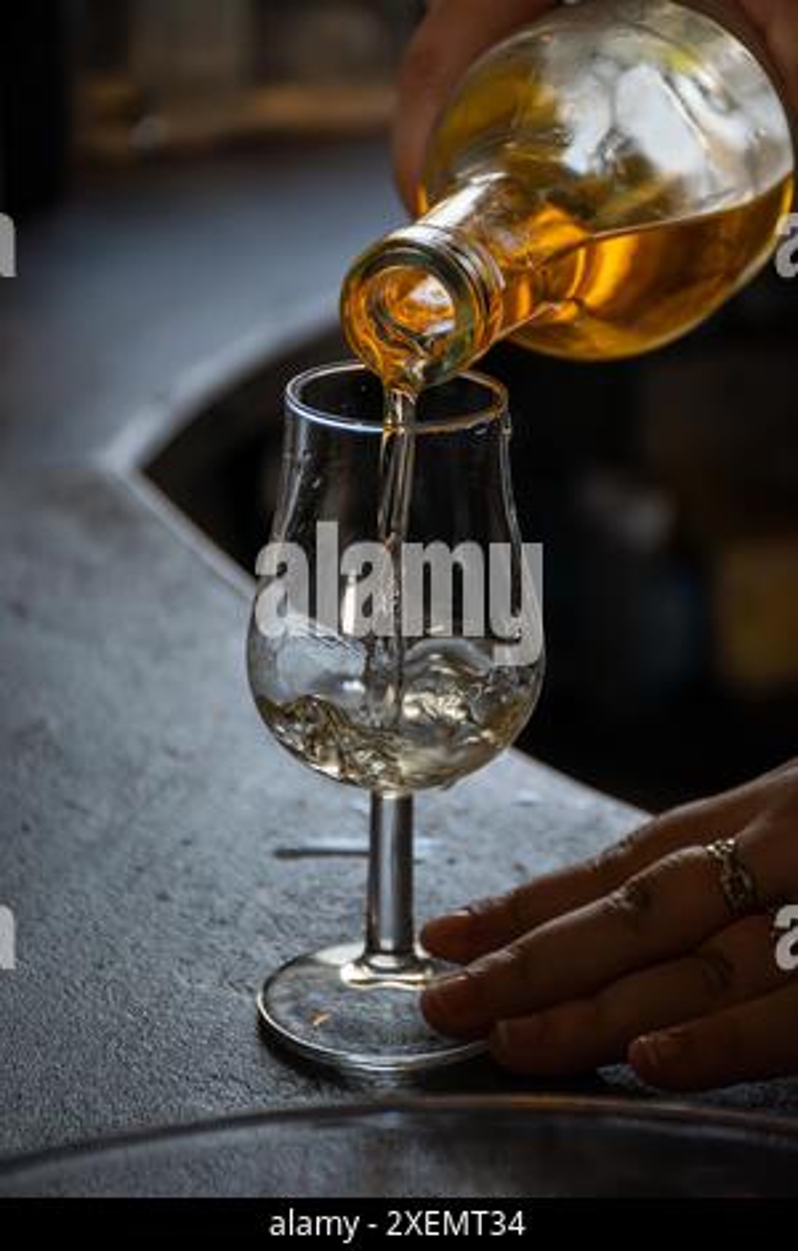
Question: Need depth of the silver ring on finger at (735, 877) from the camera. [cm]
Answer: 81.9

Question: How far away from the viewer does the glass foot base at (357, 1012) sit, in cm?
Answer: 83.6

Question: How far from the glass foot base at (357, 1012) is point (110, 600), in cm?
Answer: 30.0

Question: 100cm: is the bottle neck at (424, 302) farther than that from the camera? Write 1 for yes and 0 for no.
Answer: 0

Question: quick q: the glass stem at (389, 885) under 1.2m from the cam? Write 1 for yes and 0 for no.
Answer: 1

